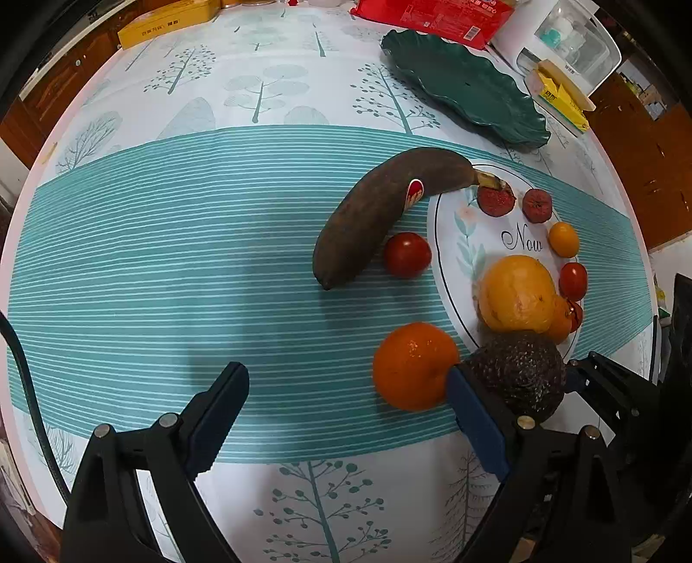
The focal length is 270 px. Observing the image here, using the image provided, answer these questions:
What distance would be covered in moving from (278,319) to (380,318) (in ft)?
0.190

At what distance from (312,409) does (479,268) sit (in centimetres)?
14.5

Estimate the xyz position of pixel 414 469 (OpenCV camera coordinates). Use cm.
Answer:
(4.4, 10.8, 13.5)

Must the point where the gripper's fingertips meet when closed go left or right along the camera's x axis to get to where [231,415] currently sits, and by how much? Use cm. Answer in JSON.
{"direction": "left", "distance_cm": 4.4}

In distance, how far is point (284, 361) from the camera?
13.7cm

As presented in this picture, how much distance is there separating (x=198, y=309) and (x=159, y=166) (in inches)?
4.71

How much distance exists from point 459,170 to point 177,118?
0.766 feet

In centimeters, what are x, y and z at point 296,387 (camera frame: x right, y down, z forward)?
(-2.6, 5.0, 13.5)

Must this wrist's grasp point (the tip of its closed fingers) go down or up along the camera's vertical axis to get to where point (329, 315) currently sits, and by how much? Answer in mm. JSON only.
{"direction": "up", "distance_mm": 23}

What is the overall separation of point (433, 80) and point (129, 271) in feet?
1.128

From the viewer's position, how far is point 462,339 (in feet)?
0.521

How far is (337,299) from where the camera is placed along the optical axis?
15.0cm

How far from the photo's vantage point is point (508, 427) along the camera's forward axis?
0.215ft

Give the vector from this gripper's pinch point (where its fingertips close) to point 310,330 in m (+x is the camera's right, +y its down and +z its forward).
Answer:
(-0.018, -0.015, 0.013)

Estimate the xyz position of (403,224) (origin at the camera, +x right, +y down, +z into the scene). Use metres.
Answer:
(0.039, -0.045, 0.169)

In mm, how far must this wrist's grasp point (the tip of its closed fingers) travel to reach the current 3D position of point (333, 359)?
13

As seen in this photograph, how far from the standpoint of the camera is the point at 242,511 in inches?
4.34

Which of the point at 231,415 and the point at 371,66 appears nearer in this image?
the point at 231,415

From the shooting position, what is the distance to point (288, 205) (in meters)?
0.157

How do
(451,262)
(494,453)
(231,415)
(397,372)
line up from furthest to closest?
(451,262) → (397,372) → (231,415) → (494,453)

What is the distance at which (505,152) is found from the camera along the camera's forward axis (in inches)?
8.57

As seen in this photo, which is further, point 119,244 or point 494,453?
point 119,244

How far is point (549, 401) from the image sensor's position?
0.332ft

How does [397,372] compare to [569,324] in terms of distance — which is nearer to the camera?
[397,372]

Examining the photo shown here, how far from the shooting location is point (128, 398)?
0.112 m

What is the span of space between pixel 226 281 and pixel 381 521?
178mm

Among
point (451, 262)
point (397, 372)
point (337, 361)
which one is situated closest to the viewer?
point (397, 372)
